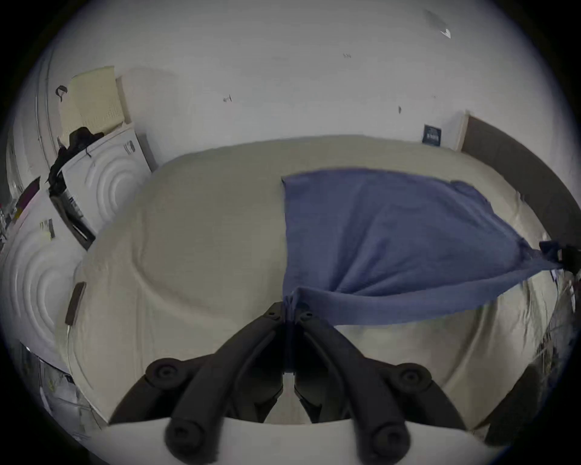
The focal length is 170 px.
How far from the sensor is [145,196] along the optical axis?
523mm

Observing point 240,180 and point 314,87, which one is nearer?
point 240,180

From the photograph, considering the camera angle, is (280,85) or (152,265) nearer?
(152,265)

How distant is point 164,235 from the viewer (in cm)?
32.9

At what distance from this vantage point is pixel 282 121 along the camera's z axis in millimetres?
813

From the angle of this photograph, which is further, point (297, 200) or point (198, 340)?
point (297, 200)

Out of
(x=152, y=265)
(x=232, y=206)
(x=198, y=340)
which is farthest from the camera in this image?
(x=232, y=206)

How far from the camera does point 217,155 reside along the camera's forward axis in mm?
733

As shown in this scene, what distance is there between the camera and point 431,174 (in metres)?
0.451

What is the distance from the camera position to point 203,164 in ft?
2.143

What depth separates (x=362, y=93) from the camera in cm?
67.8

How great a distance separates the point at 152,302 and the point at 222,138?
0.950 metres

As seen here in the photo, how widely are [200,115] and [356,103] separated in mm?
877

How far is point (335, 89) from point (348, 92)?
3.02 inches

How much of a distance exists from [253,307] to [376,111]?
43.48 inches

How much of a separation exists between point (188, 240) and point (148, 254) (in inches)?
4.28

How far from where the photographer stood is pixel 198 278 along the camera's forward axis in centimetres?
24.6

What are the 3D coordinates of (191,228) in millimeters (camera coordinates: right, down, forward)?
(-219, -11, 336)

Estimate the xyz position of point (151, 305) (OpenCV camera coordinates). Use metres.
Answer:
(-0.234, 0.121, 0.209)

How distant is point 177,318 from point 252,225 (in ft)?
0.697

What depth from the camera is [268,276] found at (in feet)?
0.792

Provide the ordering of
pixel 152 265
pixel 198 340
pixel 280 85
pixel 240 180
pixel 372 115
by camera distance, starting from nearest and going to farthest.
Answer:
pixel 198 340 → pixel 152 265 → pixel 240 180 → pixel 280 85 → pixel 372 115

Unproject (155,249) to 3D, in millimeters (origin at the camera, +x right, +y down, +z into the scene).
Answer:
(-294, 36, 298)
